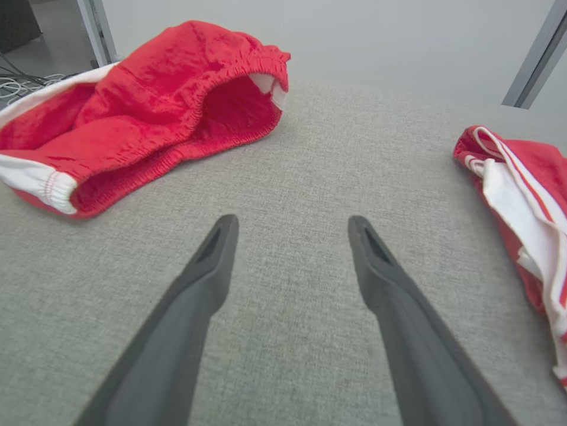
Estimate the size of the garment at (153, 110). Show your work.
Real span ≈ 19.9 cm
Edges: (3, 181), (282, 51)
Span in pixels = √((282 - 3)² + (181 - 51)²) = 308 px
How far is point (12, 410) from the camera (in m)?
0.117
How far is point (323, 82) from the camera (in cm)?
37.2
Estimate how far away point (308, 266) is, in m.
0.166
